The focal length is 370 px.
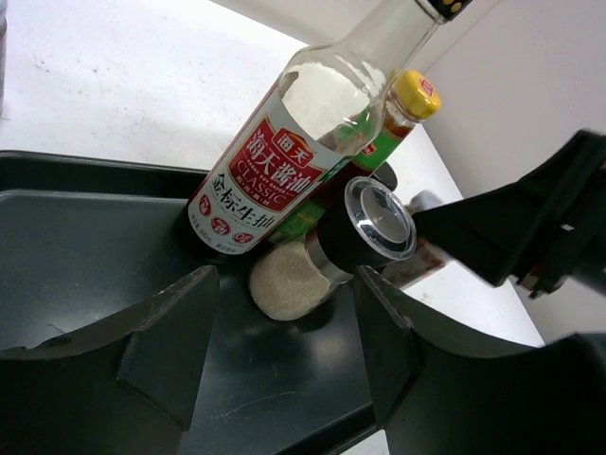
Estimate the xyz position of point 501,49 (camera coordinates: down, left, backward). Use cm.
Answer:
(-35.8, -40.1, -71.4)

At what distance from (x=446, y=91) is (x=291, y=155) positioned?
0.731 m

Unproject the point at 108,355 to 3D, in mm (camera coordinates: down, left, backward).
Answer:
(23, 35, -68)

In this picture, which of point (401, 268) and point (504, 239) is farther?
point (401, 268)

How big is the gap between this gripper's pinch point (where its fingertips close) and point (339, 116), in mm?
94

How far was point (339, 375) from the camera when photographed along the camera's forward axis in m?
0.323

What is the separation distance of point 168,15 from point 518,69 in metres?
0.629

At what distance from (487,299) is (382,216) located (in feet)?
1.393

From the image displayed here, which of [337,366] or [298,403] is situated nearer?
[298,403]

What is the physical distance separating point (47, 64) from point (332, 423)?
1.230 ft

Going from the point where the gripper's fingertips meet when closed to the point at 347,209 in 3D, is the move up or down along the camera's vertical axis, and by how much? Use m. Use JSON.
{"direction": "up", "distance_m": 0.030}

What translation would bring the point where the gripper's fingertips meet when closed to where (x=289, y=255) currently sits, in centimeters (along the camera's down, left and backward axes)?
(0.0, 0.0, -12.2)

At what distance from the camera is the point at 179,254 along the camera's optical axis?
11.39 inches

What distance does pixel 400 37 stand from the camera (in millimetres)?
175

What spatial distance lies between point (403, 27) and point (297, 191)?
0.103 m

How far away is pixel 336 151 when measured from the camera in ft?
0.669

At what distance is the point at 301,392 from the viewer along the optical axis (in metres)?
0.293

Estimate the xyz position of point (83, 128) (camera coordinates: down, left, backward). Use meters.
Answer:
(-0.084, 0.171, -0.294)

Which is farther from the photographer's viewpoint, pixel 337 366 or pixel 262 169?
pixel 337 366

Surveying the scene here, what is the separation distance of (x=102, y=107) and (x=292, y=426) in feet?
0.993

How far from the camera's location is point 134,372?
78 mm

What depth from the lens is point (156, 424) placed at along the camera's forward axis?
0.090 meters

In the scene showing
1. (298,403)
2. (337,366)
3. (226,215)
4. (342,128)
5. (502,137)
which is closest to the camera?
(342,128)

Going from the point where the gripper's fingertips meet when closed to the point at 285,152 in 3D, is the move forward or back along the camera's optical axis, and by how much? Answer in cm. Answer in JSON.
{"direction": "forward", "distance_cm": 5.5}

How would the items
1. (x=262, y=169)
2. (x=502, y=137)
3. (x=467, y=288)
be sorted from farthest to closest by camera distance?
(x=502, y=137), (x=467, y=288), (x=262, y=169)

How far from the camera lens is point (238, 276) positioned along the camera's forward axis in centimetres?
31.2

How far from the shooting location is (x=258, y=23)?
56.2 cm
